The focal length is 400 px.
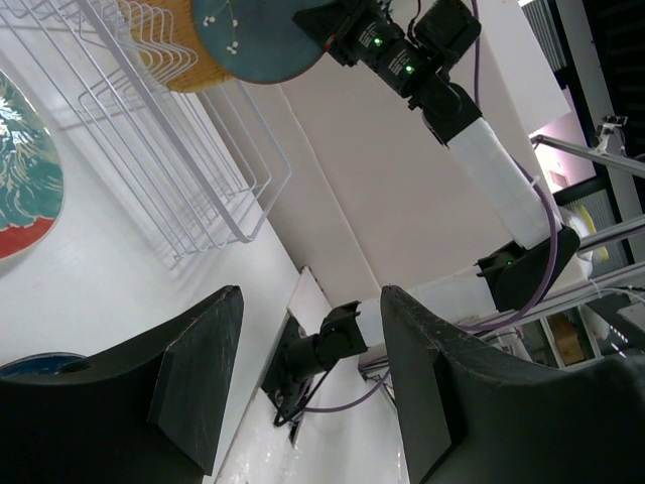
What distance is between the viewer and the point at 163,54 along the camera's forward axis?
59.9 cm

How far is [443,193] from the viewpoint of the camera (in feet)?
2.681

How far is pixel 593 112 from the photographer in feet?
10.998

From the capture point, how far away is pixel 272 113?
0.802 metres

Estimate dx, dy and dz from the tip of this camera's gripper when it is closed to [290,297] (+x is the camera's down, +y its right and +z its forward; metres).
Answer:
(0.083, -0.062, 0.629)

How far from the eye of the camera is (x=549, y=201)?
19.13 inches

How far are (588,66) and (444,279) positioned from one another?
369.5 cm

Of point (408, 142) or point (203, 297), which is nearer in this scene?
point (203, 297)

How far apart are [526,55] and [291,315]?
5.422 ft

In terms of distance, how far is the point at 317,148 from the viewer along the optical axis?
81.7 centimetres

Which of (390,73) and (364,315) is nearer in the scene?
(390,73)

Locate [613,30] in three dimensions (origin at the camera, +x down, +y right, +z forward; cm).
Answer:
(-172.1, 228.5, 310.2)

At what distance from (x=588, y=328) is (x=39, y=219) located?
3.532 metres

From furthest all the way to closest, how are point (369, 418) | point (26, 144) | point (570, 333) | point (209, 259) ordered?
point (570, 333) > point (369, 418) > point (209, 259) > point (26, 144)

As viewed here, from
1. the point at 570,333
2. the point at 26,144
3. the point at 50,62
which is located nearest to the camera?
the point at 26,144

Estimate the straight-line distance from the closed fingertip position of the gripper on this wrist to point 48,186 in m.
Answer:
0.319

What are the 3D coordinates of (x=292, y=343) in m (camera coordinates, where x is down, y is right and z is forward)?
(0.158, -0.054, 0.652)

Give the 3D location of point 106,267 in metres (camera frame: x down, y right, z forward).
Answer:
(0.020, -0.223, 0.398)

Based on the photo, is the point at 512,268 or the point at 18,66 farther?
the point at 512,268

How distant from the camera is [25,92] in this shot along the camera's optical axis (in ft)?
1.293

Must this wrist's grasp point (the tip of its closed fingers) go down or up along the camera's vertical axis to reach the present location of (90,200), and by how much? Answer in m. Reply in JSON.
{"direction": "up", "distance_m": 0.067}

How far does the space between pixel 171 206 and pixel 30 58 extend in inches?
8.56

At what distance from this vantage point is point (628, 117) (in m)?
3.303

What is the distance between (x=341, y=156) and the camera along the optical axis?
2.683 feet

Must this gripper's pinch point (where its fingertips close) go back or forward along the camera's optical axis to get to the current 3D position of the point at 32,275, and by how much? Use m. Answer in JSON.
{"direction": "forward", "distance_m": 0.175}

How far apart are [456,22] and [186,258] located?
17.42 inches

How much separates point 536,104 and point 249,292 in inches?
68.15
